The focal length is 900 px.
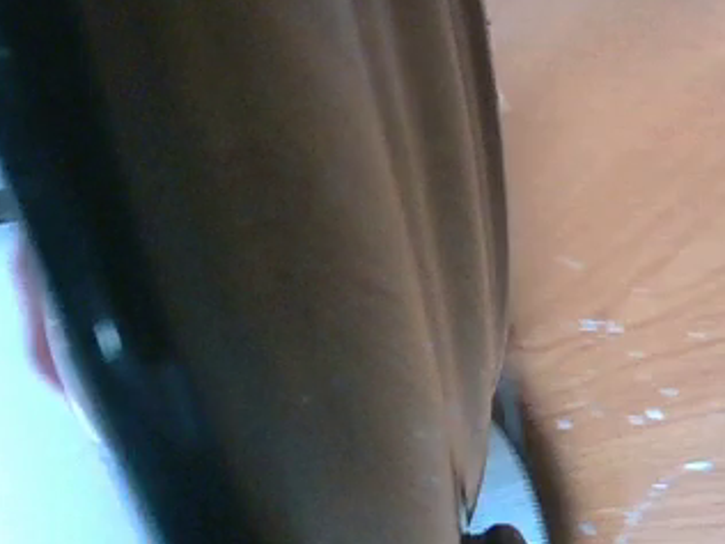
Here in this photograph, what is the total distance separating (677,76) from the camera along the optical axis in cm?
27.1

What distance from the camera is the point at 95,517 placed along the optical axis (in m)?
0.93

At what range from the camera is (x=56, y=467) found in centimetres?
93.3

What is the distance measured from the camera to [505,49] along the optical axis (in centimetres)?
35.5

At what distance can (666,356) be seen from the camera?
0.31m

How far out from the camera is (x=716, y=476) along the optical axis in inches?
11.72

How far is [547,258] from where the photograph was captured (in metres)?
0.36

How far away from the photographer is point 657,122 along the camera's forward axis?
28.5cm

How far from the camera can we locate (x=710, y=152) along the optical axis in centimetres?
26.6
